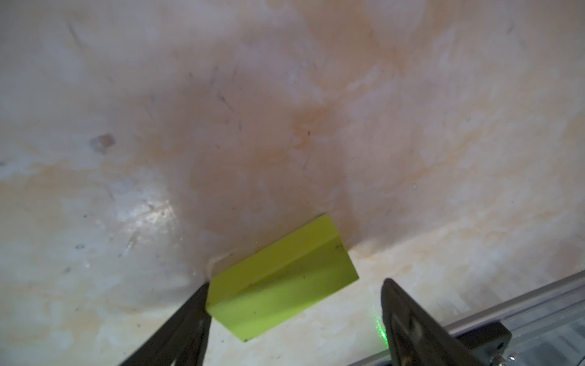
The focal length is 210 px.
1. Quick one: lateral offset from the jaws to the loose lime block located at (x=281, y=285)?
0.6 centimetres left
